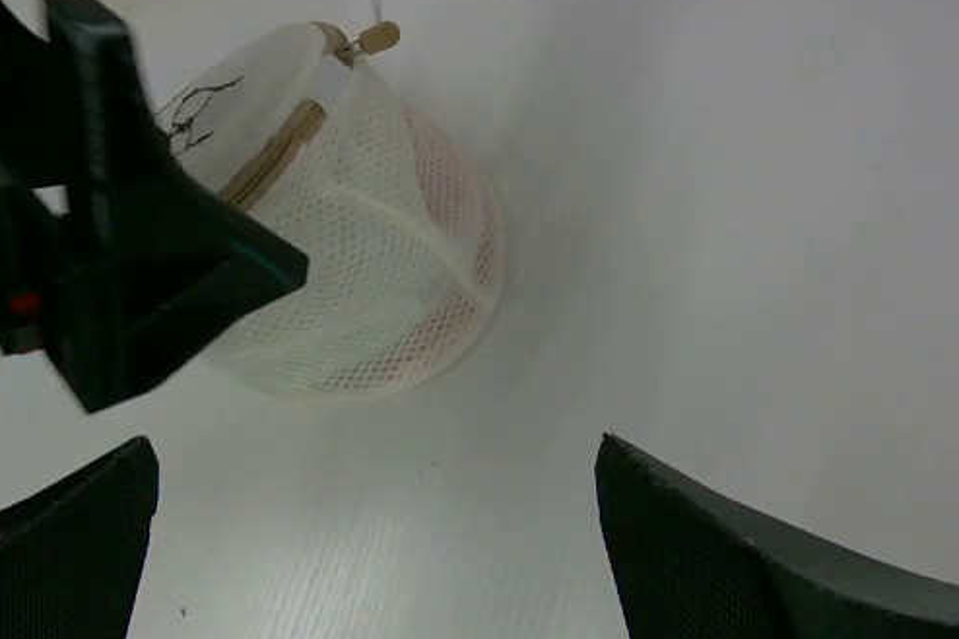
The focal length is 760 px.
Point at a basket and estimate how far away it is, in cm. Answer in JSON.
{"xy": [292, 131], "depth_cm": 28.2}
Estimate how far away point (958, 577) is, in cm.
31.0
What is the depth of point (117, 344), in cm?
18.6
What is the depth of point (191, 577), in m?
0.396
